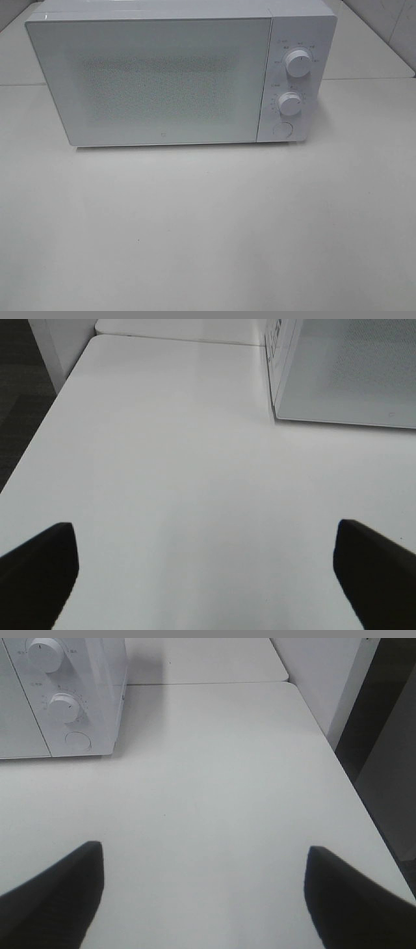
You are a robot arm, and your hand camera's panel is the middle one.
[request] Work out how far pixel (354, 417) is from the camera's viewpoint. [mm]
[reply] 501 mm
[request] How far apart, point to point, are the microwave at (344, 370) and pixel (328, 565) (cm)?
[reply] 25.8 cm
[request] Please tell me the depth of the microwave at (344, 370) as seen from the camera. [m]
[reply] 0.441 m
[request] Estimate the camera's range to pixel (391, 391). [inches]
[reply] 18.2 in
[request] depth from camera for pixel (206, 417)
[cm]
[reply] 52.2 cm
